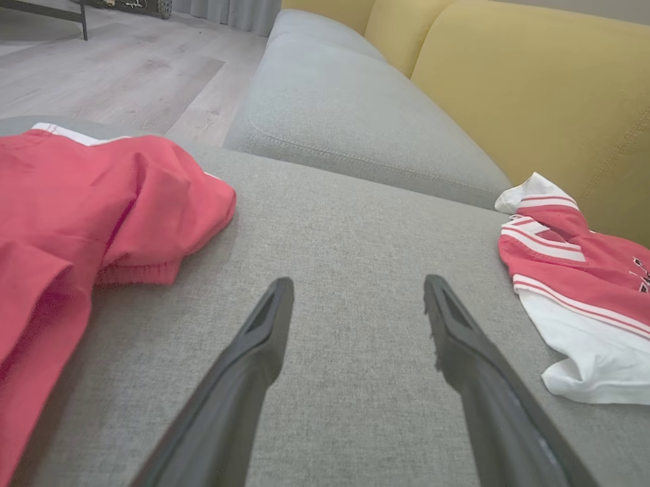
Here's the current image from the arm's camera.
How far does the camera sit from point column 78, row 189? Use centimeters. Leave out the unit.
16.9
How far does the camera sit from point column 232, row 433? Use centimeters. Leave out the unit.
6.3
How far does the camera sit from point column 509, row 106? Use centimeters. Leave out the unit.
76.8
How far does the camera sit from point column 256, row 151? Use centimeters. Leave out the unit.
52.6
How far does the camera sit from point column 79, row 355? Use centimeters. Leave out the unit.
15.0
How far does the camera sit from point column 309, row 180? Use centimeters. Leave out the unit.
35.0
